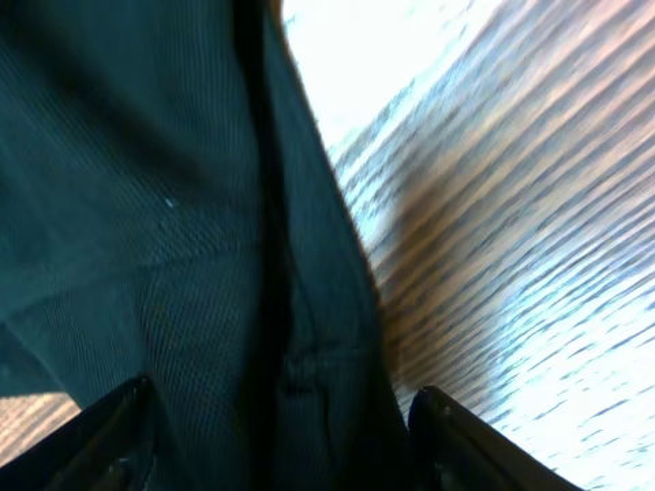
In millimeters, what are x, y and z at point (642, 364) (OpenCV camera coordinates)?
(65, 25, 98)

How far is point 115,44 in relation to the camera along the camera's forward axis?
0.296 ft

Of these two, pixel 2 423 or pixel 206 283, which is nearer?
pixel 206 283

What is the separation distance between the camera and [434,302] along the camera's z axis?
0.339 ft

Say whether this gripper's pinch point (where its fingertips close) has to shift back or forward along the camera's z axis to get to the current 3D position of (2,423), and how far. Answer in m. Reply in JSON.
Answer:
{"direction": "forward", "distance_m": 0.039}

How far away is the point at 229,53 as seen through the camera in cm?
9.0

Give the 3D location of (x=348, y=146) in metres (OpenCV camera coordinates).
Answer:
(0.004, -0.022, 0.100)

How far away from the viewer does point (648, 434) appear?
0.331ft

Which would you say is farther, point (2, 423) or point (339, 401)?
point (2, 423)

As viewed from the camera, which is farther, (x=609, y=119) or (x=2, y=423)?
(x=2, y=423)

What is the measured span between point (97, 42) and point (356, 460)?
0.108 meters

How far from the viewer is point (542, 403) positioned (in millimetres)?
104

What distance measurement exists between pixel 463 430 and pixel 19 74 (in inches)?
4.25

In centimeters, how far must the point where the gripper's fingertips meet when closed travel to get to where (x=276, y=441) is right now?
1.2

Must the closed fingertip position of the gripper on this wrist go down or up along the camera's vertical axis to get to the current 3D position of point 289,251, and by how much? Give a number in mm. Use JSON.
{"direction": "up", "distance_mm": 33}

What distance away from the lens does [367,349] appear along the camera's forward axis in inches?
3.96

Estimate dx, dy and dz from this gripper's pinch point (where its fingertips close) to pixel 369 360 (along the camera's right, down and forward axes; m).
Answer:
(0.019, -0.008, 0.006)

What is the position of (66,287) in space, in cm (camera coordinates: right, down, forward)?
(-5.9, 0.9, 9.4)

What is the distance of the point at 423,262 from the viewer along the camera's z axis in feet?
0.335

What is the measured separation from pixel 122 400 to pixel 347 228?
0.190 feet

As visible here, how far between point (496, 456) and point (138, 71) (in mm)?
96

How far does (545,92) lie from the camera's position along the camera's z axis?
91 millimetres

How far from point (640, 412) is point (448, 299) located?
0.152 ft

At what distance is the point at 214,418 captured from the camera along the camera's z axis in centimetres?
9.1

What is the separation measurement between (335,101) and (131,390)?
0.074m
